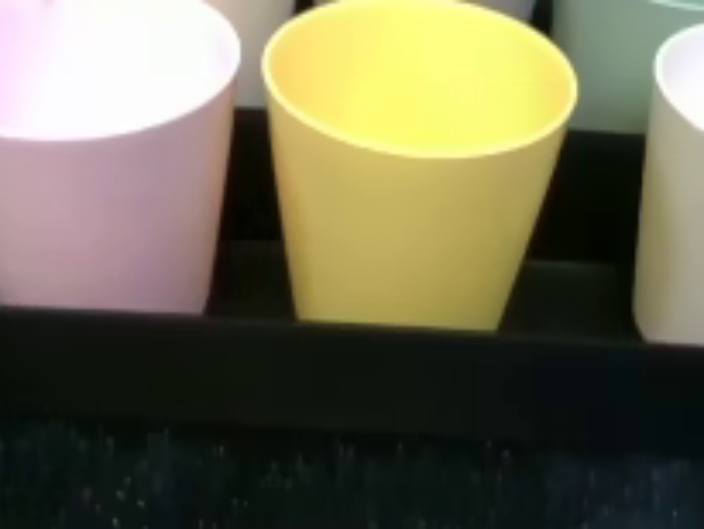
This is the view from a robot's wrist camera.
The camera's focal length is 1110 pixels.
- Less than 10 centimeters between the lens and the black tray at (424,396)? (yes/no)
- No.
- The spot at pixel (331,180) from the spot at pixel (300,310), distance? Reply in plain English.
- From the spot at pixel (331,180) to the spot at pixel (300,310) it is 5.8 centimeters.
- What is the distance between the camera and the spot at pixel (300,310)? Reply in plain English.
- The spot at pixel (300,310) sits 31.2 centimeters from the camera.
